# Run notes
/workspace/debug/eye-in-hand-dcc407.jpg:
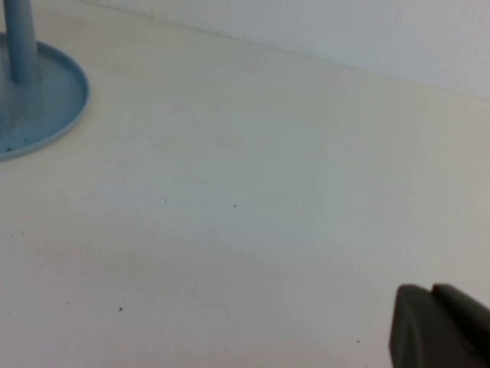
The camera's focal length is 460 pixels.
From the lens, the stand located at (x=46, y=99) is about 38.2 centimetres away.
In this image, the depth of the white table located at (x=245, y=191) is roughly 35.4 centimetres.
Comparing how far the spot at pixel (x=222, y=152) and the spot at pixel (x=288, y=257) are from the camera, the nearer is the spot at pixel (x=288, y=257).
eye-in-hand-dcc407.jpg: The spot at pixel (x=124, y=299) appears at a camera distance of 26.9 centimetres.
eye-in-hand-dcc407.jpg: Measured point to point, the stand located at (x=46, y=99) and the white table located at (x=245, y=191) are 18.0 centimetres apart.
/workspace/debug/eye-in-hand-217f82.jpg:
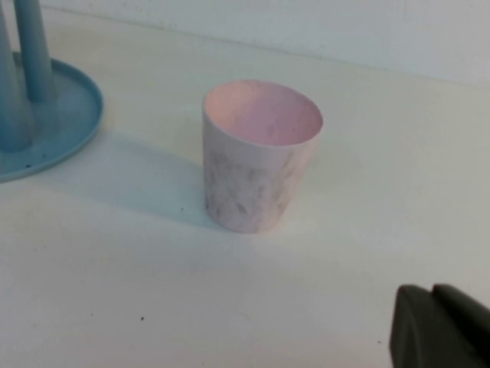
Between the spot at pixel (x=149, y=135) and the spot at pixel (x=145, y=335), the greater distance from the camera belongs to the spot at pixel (x=149, y=135).
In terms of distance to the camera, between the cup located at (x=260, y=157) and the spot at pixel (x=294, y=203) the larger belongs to the spot at pixel (x=294, y=203).
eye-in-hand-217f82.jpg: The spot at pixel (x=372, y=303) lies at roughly 29.8 centimetres from the camera.
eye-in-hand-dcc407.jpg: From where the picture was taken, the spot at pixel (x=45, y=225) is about 29.6 centimetres away.
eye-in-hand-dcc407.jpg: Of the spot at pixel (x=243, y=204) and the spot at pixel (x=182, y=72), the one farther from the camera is the spot at pixel (x=182, y=72).
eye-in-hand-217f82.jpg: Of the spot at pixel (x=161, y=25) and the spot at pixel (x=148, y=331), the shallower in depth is the spot at pixel (x=148, y=331).
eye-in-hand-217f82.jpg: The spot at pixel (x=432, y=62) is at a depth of 52.9 centimetres.
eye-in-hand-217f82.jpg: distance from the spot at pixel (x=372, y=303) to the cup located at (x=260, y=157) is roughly 12.2 centimetres
